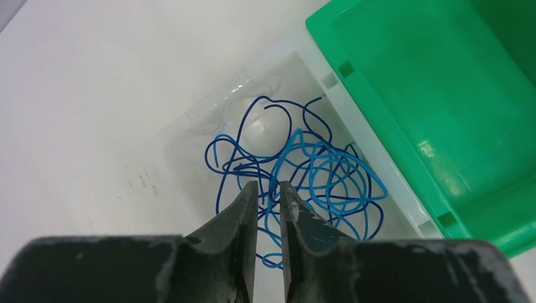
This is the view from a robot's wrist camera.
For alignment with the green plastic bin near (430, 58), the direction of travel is right.
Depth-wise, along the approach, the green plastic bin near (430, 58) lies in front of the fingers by 9.7 centimeters.
